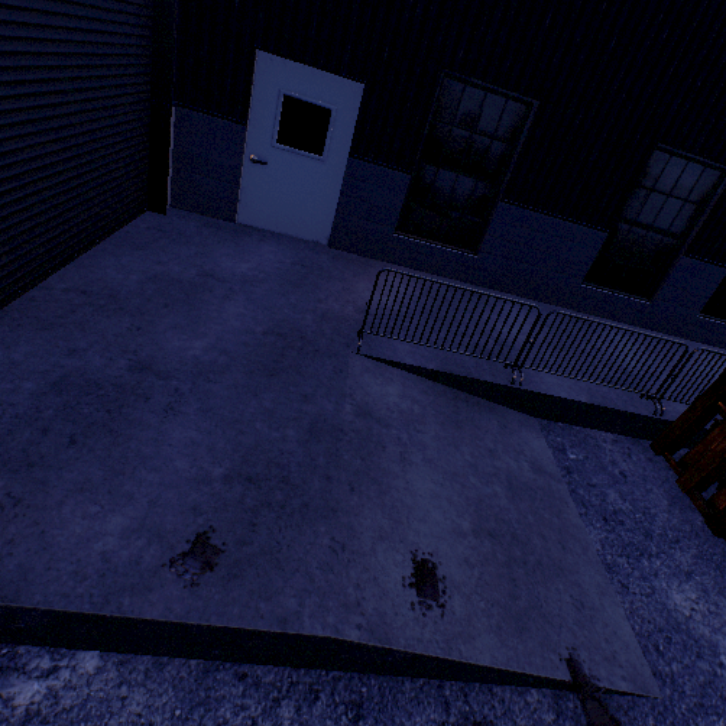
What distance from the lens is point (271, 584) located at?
2949mm

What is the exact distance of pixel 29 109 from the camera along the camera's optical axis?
159 inches

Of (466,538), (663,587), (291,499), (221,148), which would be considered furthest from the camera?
(221,148)

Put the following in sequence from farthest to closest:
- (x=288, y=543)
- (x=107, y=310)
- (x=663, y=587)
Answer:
(x=107, y=310) → (x=663, y=587) → (x=288, y=543)

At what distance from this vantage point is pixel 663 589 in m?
4.07

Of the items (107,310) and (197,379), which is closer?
(197,379)

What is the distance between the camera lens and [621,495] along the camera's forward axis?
4.96 metres

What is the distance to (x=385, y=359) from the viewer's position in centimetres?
531

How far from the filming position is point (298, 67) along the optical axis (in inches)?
247

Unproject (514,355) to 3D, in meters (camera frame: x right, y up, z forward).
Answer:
(2.08, 0.12, 6.19)

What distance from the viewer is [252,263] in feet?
21.2

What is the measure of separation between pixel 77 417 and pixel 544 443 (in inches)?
182

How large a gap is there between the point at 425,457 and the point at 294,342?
75.3 inches

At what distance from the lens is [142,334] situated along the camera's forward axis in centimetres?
461

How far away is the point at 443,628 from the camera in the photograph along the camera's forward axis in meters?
3.09

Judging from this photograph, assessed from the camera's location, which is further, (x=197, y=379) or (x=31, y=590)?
(x=197, y=379)

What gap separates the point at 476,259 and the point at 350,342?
11.4ft

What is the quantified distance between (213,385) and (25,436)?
4.37ft

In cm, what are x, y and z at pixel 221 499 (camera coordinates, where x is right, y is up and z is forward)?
(-95, -92, 335)

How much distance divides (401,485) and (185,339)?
2538 mm

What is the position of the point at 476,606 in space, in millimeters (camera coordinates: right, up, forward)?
(806, -1688, 3306)

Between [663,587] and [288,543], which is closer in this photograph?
[288,543]

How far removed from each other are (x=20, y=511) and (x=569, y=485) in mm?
4658
